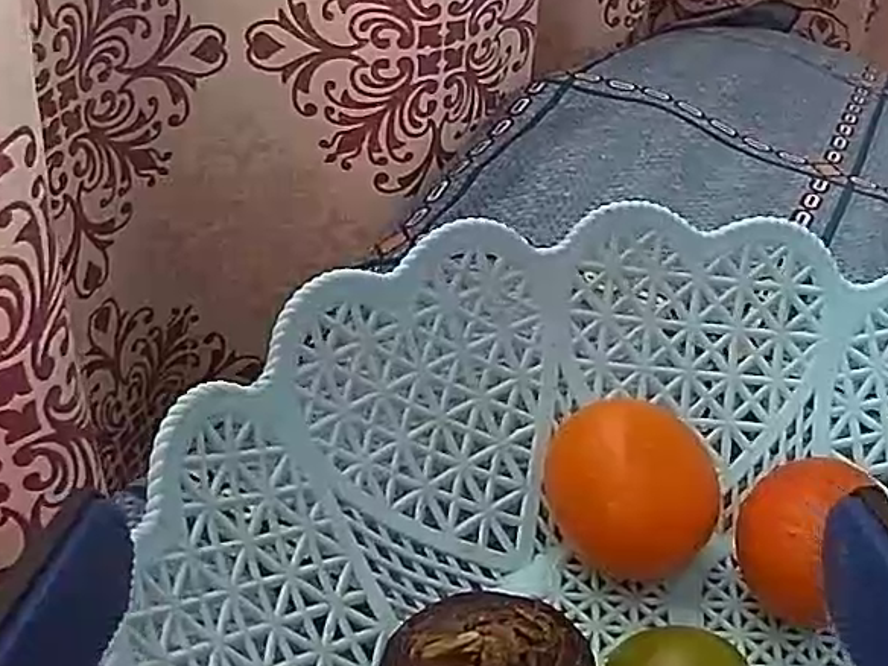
The large orange at (634, 496) measures 3.6 cm across.
Between the dark brown fruit at (508, 654) and the pale mint lattice basket at (330, 496), the one more in the foreground is the dark brown fruit.
The camera is separated from the large orange at (634, 496) by 18.9 cm.
